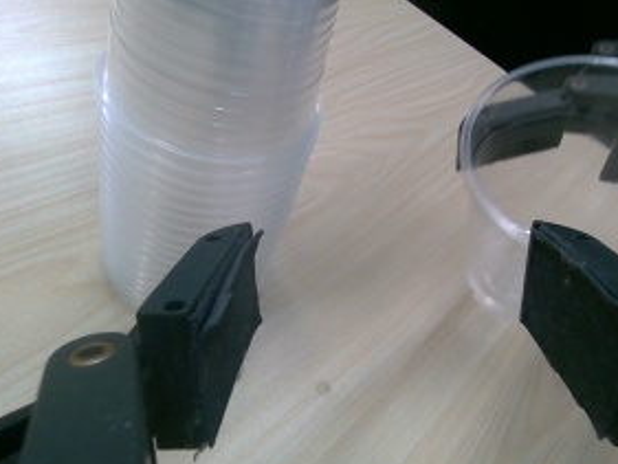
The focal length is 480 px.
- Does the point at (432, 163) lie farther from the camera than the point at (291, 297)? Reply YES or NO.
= YES
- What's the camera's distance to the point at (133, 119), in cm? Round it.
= 13
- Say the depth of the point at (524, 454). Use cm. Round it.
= 21
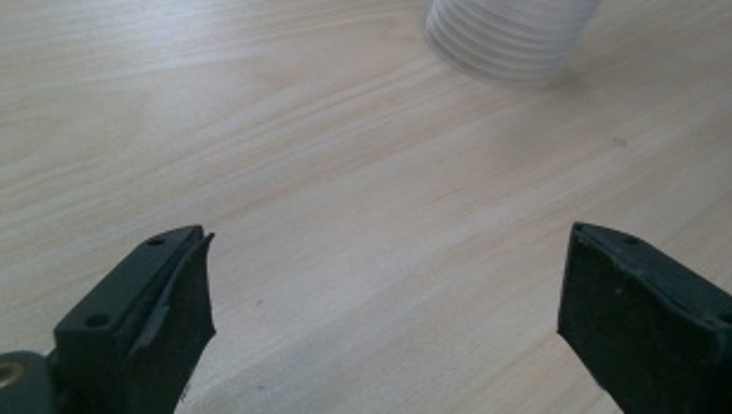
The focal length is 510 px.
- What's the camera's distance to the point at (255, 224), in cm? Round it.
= 16
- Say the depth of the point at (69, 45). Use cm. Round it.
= 19
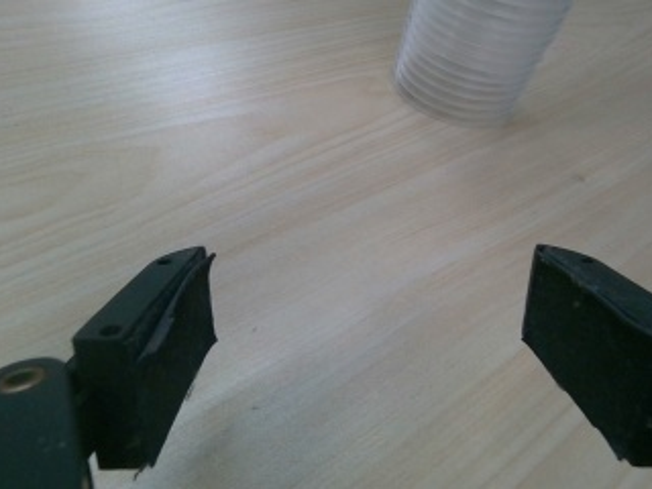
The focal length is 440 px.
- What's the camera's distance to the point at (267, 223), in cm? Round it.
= 17
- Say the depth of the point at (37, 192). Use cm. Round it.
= 16
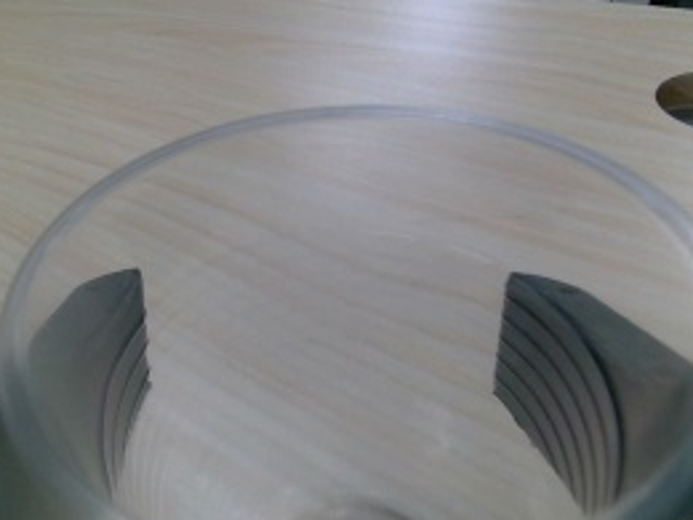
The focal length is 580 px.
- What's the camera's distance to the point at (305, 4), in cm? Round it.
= 36
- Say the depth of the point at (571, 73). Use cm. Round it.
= 28
